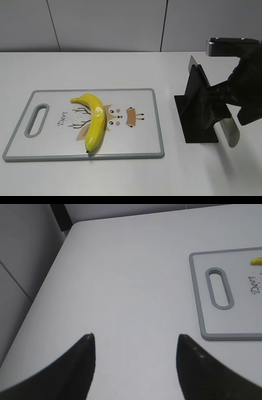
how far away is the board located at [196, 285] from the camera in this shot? 42.8 cm
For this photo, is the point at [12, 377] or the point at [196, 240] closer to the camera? the point at [12, 377]
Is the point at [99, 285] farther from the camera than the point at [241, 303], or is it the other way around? the point at [99, 285]
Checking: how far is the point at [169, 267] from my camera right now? 48.2 cm
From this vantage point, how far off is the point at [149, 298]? 43.3 cm
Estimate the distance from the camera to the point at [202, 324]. 36.7 cm
